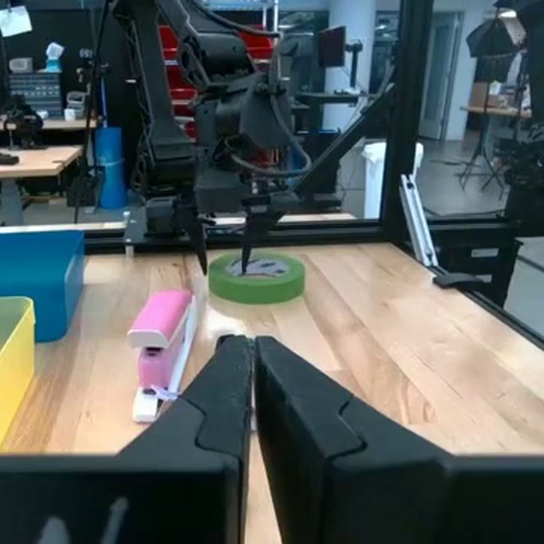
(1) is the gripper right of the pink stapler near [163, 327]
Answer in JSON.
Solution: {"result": true}
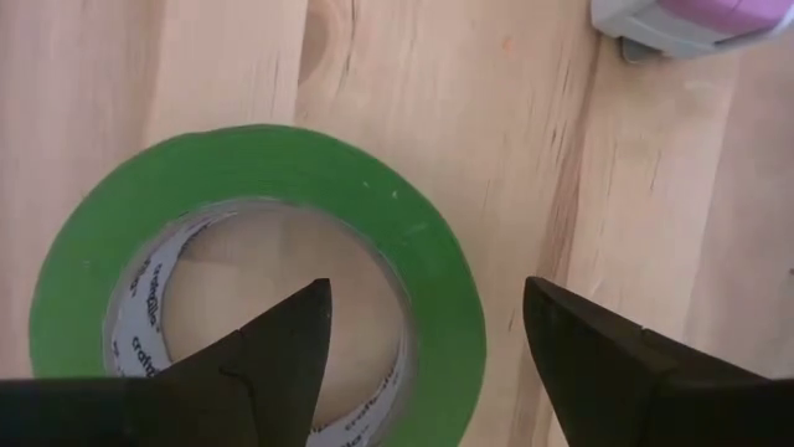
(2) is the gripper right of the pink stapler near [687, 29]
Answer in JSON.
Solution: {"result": false}
